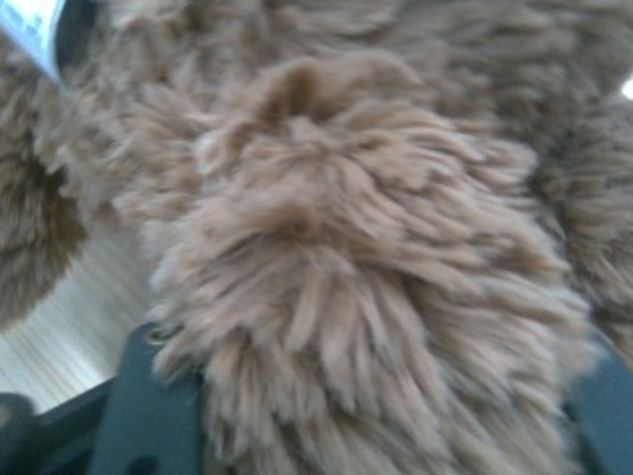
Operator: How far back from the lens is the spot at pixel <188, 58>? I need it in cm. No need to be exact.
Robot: 8
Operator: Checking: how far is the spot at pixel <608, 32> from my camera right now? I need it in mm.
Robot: 77
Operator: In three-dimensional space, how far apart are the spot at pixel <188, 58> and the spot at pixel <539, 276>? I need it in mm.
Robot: 68
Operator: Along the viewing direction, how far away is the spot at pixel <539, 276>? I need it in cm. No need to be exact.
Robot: 7
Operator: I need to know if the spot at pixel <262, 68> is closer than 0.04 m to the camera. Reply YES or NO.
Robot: NO
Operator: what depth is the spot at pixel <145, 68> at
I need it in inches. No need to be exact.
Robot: 3
